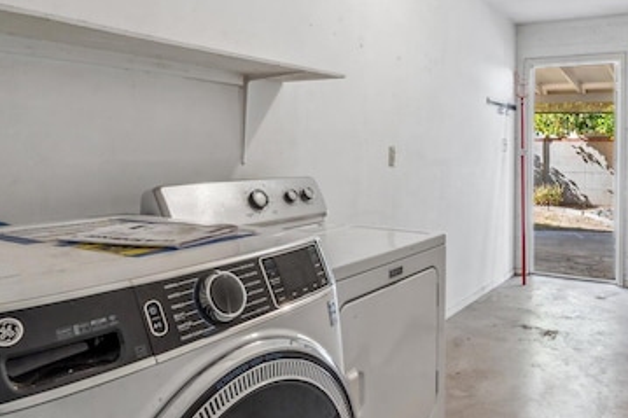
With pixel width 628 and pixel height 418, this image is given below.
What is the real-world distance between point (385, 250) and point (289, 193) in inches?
26.5

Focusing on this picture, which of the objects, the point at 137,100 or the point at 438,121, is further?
the point at 438,121

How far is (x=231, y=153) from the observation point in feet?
7.10

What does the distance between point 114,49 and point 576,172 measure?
27.4 feet

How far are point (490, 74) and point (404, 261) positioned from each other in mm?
3338

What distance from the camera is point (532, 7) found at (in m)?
4.41

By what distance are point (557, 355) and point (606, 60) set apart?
287 cm

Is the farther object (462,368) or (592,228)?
(592,228)

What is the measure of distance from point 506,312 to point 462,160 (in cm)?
114

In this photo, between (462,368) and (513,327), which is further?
(513,327)

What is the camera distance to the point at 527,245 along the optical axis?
501 centimetres

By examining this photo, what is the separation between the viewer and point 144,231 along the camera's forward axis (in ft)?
4.07

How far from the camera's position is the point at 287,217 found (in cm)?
209

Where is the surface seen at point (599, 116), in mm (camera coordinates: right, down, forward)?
(4517, -1454, 8293)

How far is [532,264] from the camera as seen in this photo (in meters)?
5.35

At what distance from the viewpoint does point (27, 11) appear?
4.17 feet

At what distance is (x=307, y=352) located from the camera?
3.37ft

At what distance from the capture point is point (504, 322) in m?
3.75

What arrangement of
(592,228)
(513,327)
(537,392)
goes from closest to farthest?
(537,392) < (513,327) < (592,228)

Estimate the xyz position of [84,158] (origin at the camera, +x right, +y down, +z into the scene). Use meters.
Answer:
(-0.63, -0.15, 1.73)

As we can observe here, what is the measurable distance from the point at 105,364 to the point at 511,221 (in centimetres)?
475

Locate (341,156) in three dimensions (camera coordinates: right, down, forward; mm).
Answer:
(145, -254, 2716)

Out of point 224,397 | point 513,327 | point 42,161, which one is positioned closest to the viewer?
point 224,397
